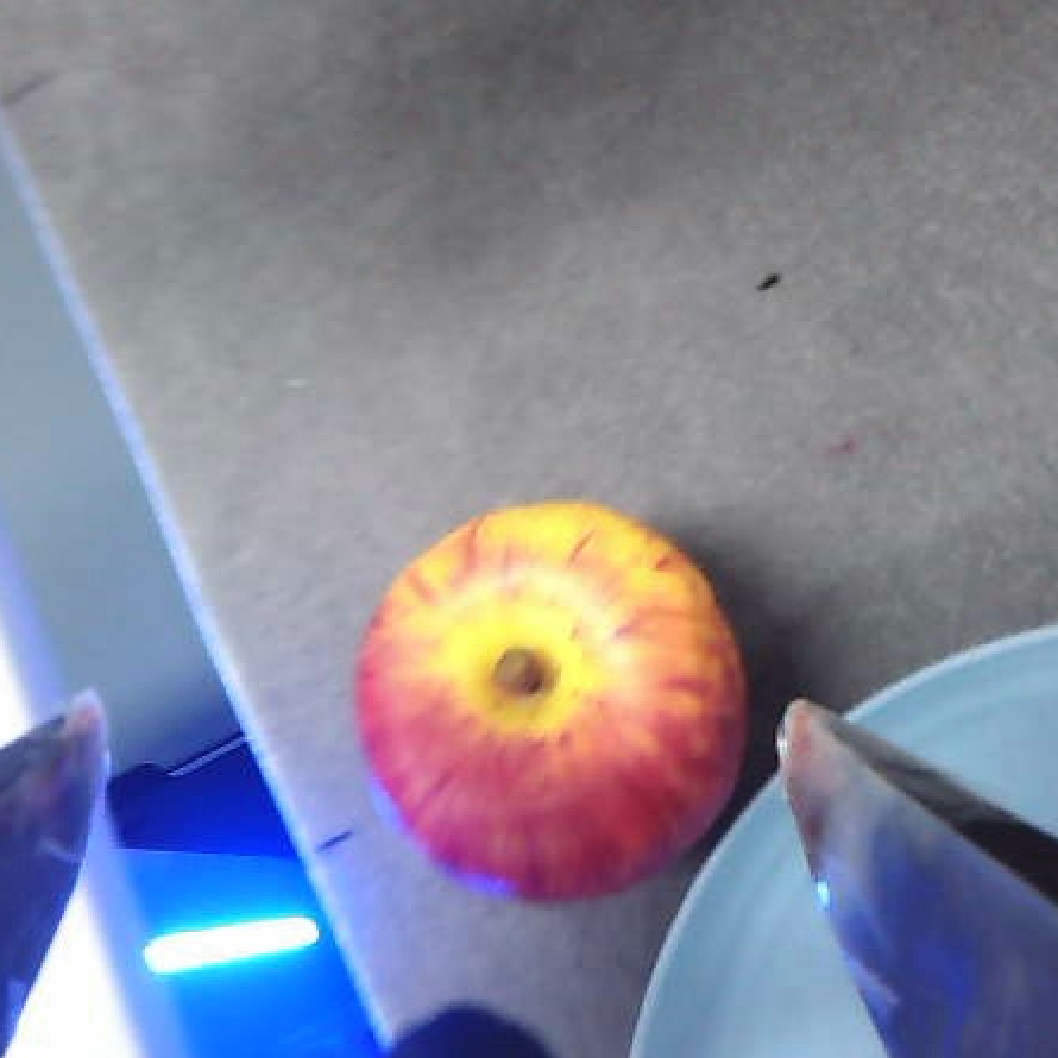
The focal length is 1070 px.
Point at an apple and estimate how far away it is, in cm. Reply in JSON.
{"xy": [550, 695], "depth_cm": 17.8}
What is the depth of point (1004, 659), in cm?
19.7
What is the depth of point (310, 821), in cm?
24.1
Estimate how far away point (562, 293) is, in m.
0.26
